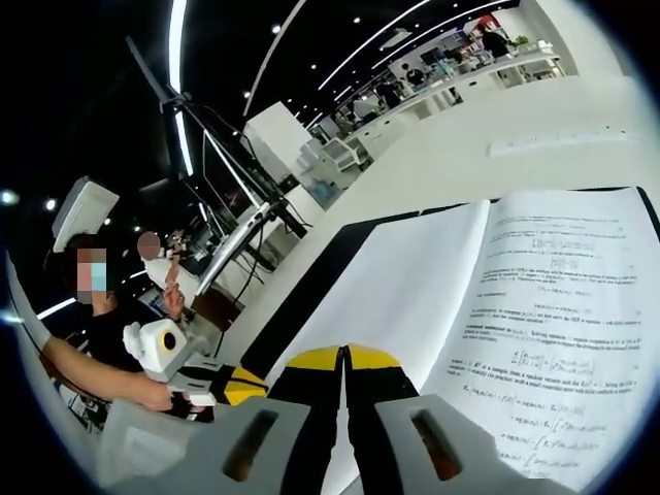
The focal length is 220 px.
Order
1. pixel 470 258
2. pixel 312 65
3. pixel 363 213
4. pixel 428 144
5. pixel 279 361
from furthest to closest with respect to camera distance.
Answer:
pixel 312 65 → pixel 428 144 → pixel 363 213 → pixel 279 361 → pixel 470 258

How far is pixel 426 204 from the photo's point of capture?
0.281 meters

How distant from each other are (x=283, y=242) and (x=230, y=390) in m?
1.920

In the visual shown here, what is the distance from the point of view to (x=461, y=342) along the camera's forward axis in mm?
109

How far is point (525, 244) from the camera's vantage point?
0.377 feet

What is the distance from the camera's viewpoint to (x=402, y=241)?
9.72 inches

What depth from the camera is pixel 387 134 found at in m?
2.244

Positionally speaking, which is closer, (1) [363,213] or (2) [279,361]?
(2) [279,361]

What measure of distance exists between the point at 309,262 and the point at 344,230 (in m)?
0.089

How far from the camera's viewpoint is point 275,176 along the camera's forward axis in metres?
4.394

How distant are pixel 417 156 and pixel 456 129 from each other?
0.471 feet

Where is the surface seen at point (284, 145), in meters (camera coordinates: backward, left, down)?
(-3.889, 1.093, -2.120)

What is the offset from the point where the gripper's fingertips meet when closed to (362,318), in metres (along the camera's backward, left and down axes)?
(-0.072, -0.018, 0.000)

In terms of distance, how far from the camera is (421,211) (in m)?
0.276

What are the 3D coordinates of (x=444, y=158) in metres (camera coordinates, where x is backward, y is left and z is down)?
(-0.351, -0.201, -0.178)

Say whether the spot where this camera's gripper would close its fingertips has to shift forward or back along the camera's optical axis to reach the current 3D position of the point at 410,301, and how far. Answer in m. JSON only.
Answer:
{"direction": "forward", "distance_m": 0.042}

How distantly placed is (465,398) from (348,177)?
135.15 inches

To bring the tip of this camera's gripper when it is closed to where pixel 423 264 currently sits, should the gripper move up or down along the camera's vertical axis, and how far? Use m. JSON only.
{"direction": "up", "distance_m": 0.050}

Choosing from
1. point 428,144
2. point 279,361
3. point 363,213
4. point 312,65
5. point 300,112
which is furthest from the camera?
point 300,112

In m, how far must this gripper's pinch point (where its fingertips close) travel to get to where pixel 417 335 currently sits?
0.053

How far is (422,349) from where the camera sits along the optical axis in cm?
12.6

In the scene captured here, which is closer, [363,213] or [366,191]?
[363,213]

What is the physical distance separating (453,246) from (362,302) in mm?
104

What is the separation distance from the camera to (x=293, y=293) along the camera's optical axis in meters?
0.356

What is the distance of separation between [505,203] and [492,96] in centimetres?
67.6

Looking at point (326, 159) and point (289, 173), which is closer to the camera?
point (326, 159)

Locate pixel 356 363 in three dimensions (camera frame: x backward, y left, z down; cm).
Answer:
(-8.6, -0.8, 4.9)
